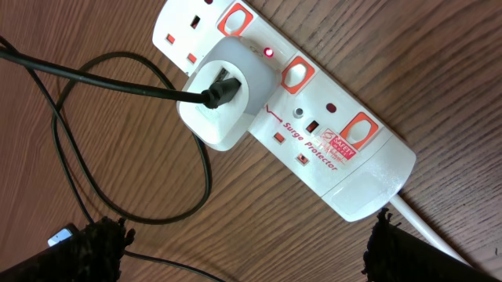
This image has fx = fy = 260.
**Question:** Aligning with the small red light at (269, 52). Lateral correction? Vertical correction?
[A] right 1 in / down 2 in [B] right 1 in / up 2 in
**Answer:** [B]

**Question:** What's the along-axis gap between the gripper tips and the small red light at (269, 52)?
[A] 4 in [B] 3 in [C] 9 in [D] 6 in
**Answer:** [A]

